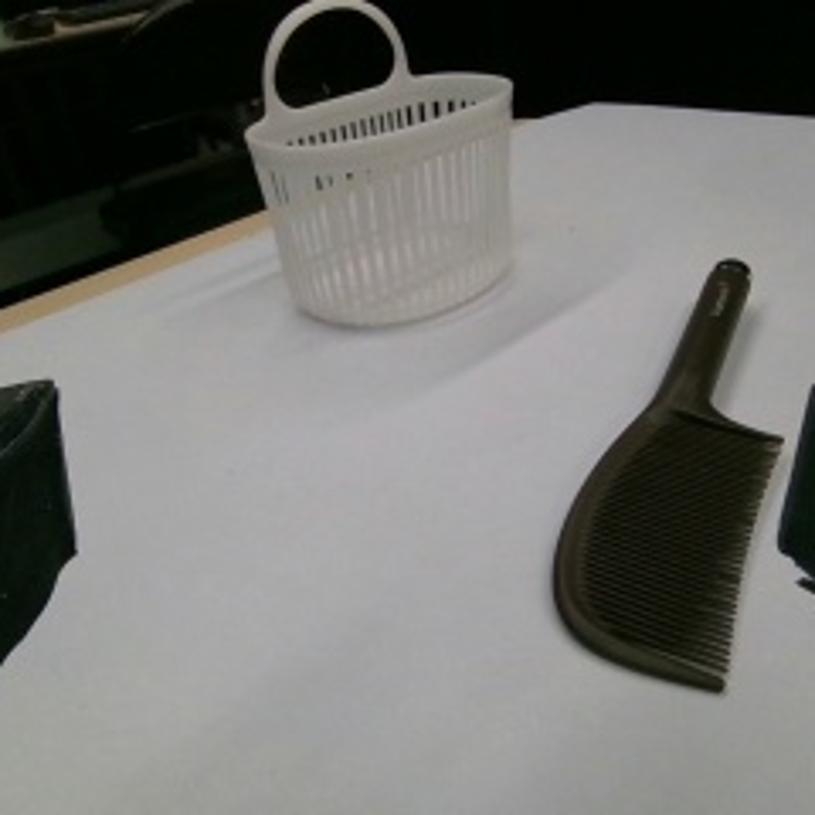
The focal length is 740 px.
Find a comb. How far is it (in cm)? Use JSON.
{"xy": [670, 517], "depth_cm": 22.4}
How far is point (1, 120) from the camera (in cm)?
169.7
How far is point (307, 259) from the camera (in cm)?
35.8
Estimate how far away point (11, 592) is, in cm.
7.9
